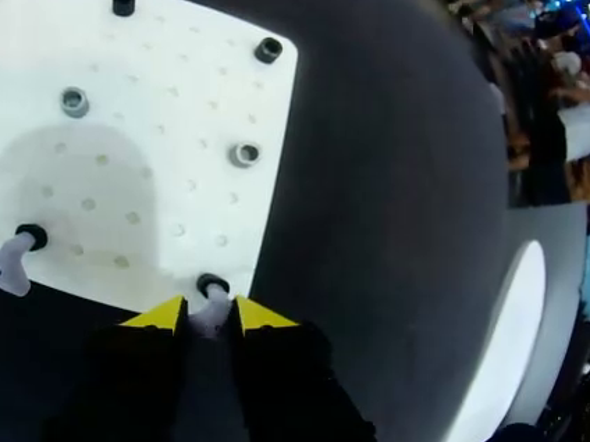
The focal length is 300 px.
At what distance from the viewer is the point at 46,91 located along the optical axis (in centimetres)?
8.5

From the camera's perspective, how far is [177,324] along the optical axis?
8.7cm

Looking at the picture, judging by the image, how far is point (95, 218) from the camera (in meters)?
0.100

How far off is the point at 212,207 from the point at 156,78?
0.215ft

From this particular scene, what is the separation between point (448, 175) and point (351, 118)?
117 millimetres

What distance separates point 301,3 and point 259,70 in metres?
0.078

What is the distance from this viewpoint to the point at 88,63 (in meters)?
0.094

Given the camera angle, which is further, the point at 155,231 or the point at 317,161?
the point at 317,161

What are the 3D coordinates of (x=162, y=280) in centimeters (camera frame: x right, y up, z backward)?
(-5.5, -2.6, -11.4)

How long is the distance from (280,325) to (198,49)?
129 millimetres

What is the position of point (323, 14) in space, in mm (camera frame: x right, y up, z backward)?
(29, 142, -170)

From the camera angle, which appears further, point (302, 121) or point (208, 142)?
point (302, 121)

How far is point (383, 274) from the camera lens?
7.38 inches

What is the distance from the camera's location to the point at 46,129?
87mm

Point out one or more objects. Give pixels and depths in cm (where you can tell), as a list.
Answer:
- lavender earbud (208, 309)
- white board (171, 106): 11.6 cm

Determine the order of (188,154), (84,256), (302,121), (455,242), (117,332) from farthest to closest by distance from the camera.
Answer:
(455,242) > (302,121) > (188,154) > (84,256) > (117,332)

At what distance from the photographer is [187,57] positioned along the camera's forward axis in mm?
119

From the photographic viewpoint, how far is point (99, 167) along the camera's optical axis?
0.328 feet
